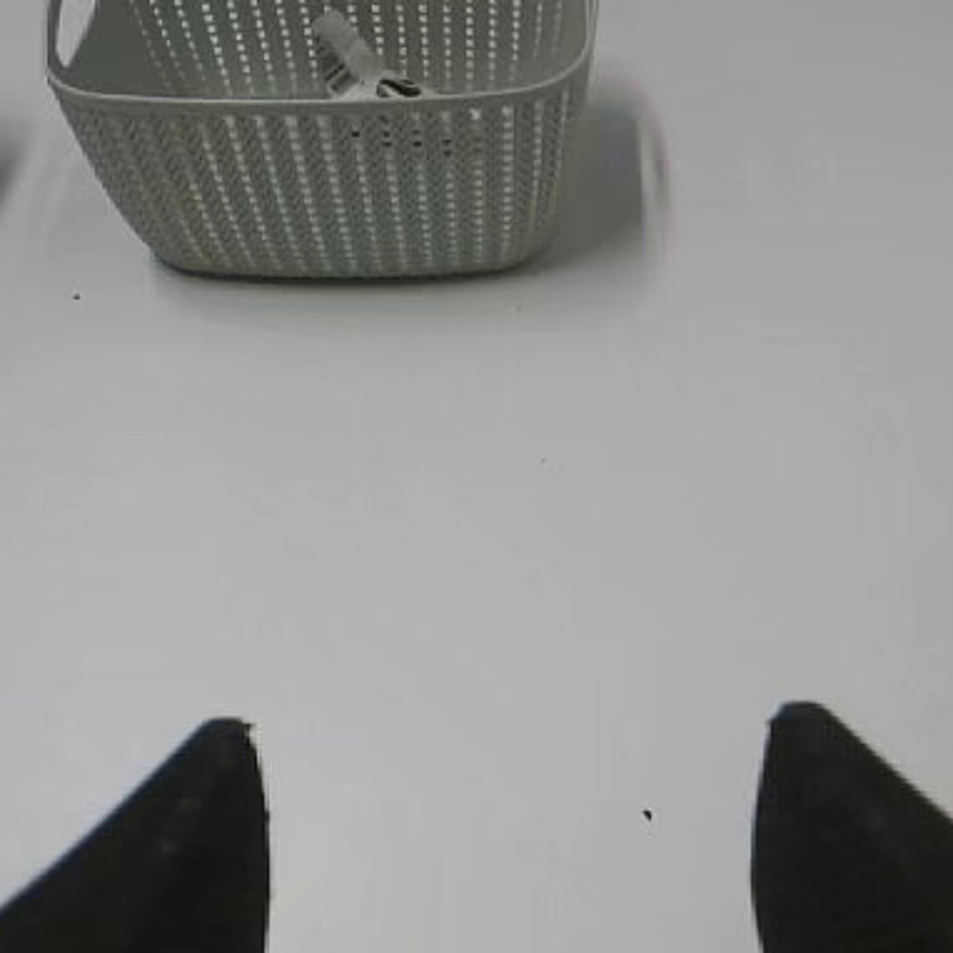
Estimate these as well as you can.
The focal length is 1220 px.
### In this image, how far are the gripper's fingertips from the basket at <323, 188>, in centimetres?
38.1 cm

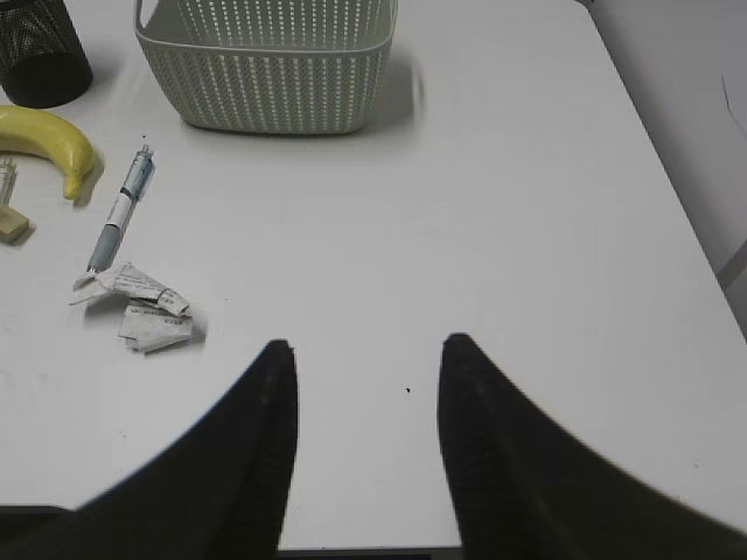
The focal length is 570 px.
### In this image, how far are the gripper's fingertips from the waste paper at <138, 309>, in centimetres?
29.3 cm

